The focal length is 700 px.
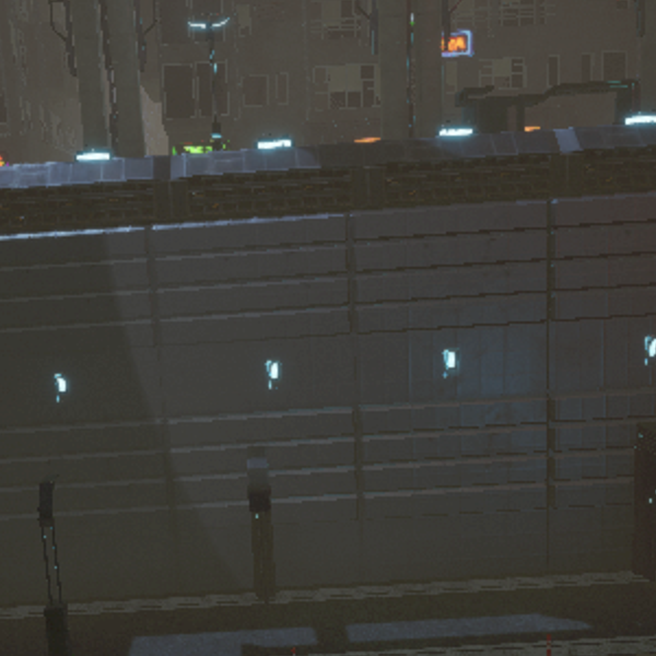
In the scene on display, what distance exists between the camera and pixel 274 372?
850 inches

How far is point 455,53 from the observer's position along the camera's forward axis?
3189 centimetres

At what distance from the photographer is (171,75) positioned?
29280 mm

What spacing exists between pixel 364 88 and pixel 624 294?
15.3 metres

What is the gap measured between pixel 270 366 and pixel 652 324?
11.8 m

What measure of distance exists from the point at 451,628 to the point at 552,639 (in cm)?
265

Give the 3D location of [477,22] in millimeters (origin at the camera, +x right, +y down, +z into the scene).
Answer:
(6474, -13719, 32943)

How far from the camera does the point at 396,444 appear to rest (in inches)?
878

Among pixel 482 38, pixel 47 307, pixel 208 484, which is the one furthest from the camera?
pixel 482 38

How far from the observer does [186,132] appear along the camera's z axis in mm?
30876

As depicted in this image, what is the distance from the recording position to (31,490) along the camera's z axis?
69.1ft

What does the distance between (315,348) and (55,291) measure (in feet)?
26.8

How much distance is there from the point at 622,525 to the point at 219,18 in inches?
963

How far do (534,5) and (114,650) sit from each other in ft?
100

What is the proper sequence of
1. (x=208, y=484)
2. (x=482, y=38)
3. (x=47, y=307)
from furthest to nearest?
1. (x=482, y=38)
2. (x=208, y=484)
3. (x=47, y=307)

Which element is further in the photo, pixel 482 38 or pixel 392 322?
pixel 482 38

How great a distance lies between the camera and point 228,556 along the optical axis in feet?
73.3

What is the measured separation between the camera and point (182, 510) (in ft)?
71.3

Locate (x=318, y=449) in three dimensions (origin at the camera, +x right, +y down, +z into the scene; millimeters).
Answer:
(-443, 3822, 22014)

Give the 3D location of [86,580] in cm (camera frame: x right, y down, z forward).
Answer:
(-797, 827, 2188)

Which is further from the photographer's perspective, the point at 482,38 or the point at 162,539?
the point at 482,38

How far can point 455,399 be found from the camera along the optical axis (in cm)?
2277
